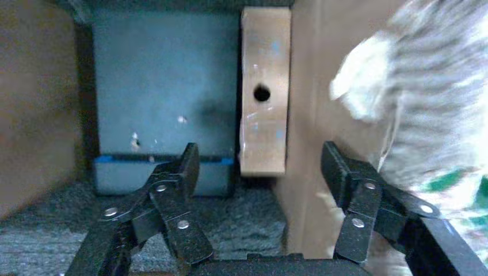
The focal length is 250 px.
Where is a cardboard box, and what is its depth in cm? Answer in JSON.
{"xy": [266, 22], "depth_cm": 24.7}
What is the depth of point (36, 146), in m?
0.250
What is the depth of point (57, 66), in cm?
27.0
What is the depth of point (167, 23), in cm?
26.9
